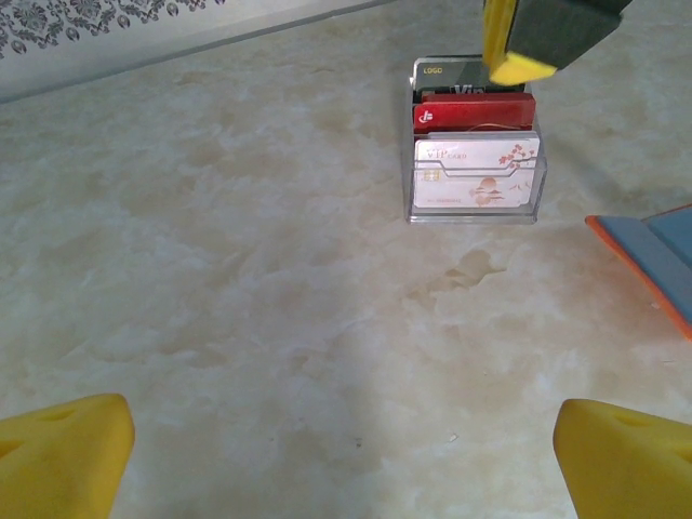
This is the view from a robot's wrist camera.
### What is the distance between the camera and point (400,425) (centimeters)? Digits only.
26.4

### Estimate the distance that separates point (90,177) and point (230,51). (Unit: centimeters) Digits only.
24.4

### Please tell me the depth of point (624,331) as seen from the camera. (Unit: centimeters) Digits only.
29.0

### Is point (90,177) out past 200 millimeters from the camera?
Yes.

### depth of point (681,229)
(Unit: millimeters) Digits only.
322

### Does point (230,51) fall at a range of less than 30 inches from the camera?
Yes.

